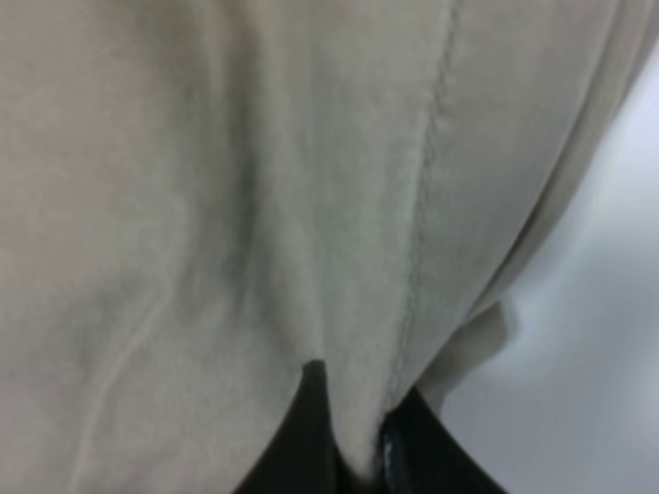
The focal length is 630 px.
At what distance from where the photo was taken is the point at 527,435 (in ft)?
0.558

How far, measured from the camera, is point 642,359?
16.7 cm

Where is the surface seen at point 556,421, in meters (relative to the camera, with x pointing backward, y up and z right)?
(-0.170, -0.047, 0.060)

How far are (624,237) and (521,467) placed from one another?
0.068 m

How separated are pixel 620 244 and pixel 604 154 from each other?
2.3 cm

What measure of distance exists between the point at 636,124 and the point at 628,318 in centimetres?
5.0

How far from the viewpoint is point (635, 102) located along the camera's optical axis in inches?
5.69

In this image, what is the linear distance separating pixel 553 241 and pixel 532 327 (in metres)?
0.023

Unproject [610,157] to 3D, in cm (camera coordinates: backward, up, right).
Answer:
(-14.8, 2.1, 6.5)

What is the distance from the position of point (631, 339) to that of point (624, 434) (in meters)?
0.030

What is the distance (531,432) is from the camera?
0.170 meters

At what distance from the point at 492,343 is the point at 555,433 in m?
0.035

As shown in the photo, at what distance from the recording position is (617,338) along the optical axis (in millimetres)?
164

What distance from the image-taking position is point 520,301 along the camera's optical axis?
157mm

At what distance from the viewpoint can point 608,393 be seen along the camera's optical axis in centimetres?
16.9

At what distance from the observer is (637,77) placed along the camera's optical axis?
143mm

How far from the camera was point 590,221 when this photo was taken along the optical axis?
0.152 meters

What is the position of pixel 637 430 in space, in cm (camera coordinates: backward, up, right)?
(-17.5, -5.1, 8.5)
